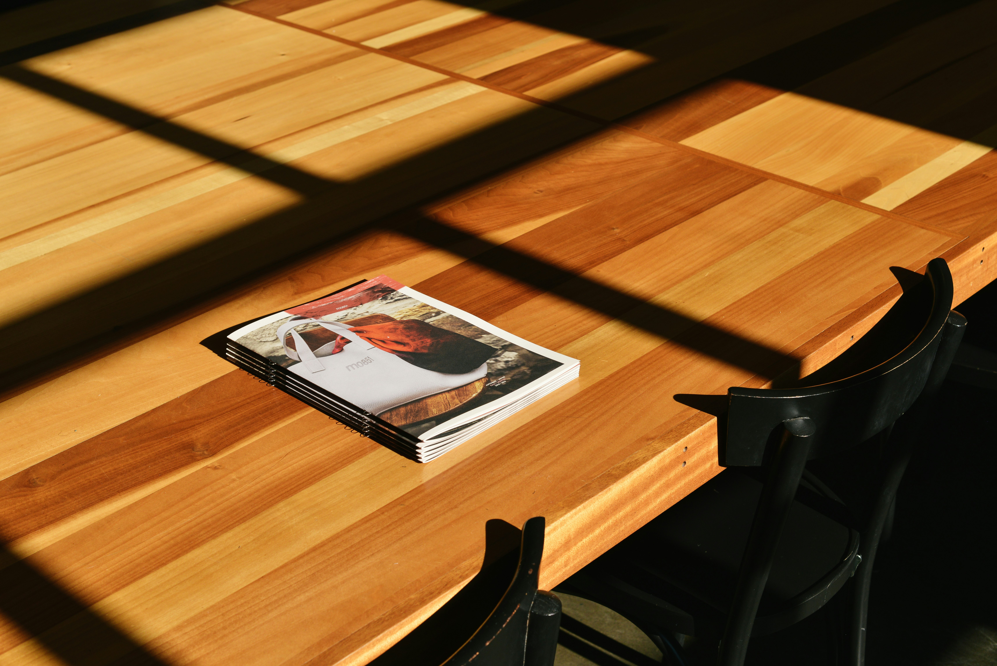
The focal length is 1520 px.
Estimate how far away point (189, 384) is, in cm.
150.3
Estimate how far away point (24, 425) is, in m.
1.45
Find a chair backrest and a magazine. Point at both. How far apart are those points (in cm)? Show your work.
Chair backrest: pixel (856, 382), depth ≈ 141.4 cm
Magazine: pixel (399, 365), depth ≈ 147.5 cm
Difference in the image plane ≈ 43.1 cm
Depth difference = 147.5 − 141.4 = 6.1 cm
Straight-line distance = √(difference in the image plane² + depth difference²) = √(43.1² + 6.1²) = 43.5 cm
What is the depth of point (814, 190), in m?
1.86
